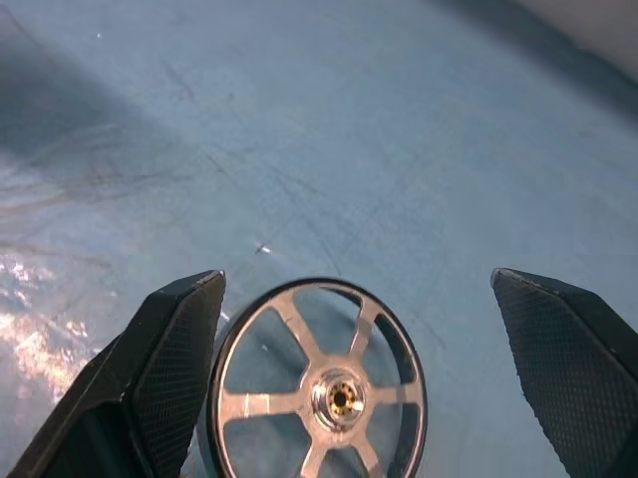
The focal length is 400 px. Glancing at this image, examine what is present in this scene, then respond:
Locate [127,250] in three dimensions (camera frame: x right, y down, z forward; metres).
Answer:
(-0.083, 0.004, 0.171)

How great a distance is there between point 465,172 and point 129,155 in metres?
0.210

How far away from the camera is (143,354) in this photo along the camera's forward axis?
65 millimetres

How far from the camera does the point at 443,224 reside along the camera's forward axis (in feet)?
0.779

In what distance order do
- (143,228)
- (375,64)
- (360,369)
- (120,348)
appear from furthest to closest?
(375,64), (143,228), (360,369), (120,348)

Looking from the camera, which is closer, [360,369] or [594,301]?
[594,301]

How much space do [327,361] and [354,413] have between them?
0.019 meters

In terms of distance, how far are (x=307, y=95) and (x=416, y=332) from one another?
0.172 metres

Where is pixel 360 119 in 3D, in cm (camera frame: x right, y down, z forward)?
(3.0, -8.3, 27.0)

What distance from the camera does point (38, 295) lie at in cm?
15.1

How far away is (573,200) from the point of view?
0.293 m

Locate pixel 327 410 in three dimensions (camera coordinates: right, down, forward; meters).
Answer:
(0.004, 0.057, 0.131)

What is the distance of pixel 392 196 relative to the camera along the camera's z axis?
0.238m

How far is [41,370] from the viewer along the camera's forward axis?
13.8 centimetres

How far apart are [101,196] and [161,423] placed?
0.473ft

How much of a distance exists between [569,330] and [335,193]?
0.162 m

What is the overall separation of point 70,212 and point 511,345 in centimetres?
17.8

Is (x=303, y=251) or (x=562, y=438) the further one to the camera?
(x=303, y=251)

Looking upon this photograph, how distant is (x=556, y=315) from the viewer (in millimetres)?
78

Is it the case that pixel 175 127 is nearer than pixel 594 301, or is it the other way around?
pixel 594 301

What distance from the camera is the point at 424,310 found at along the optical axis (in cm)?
19.9

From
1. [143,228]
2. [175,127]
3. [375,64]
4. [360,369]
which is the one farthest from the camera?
[375,64]

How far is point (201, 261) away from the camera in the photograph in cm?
17.9
